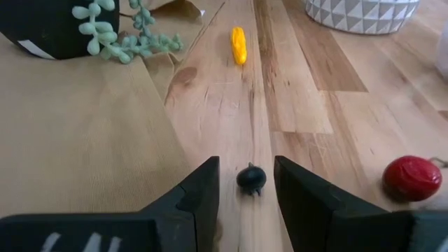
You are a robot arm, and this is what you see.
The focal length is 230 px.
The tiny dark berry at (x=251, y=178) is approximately 1.4 centimeters in width.
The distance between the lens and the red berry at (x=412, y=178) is 10.8 centimeters.
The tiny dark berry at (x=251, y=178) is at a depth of 11.3 centimeters.
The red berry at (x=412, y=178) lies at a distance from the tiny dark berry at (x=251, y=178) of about 7.7 centimeters.
